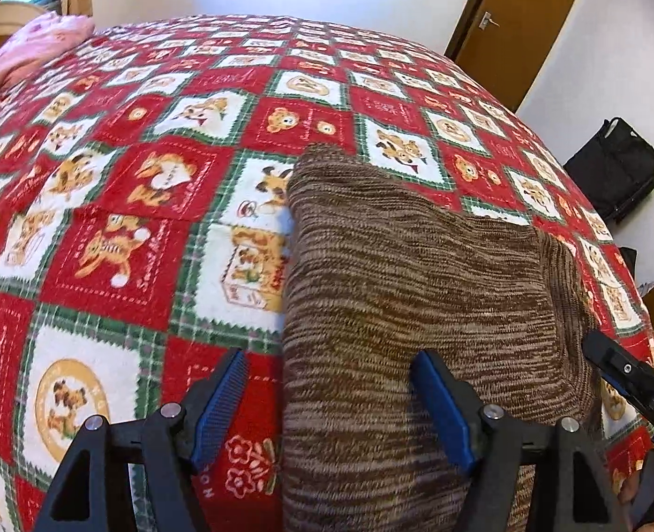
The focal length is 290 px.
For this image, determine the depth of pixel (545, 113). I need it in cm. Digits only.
147.2
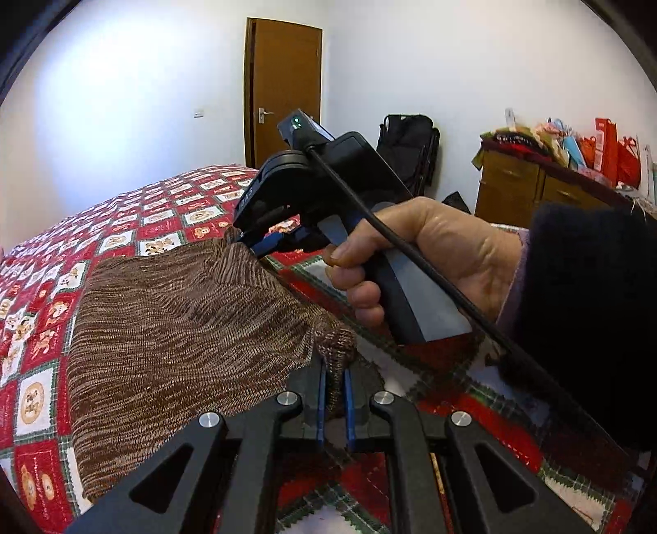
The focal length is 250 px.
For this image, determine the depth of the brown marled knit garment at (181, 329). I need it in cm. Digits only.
15.4
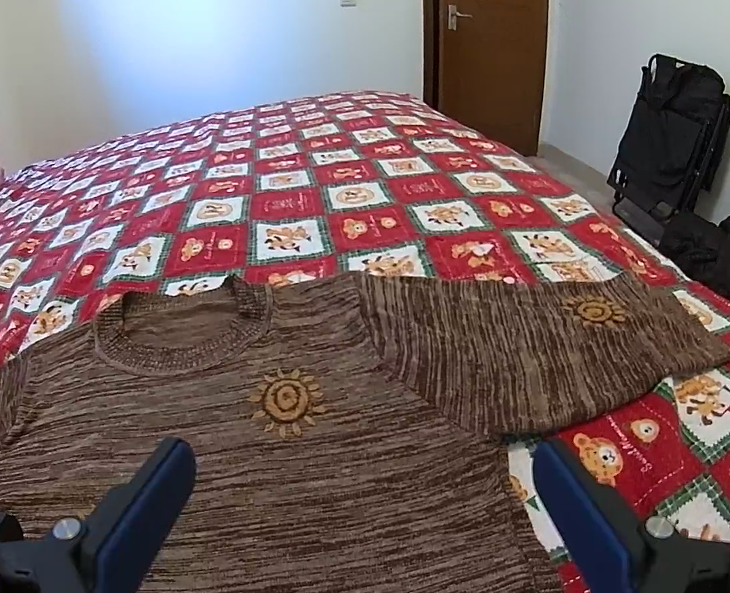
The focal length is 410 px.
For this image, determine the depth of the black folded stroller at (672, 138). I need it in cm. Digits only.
129.5
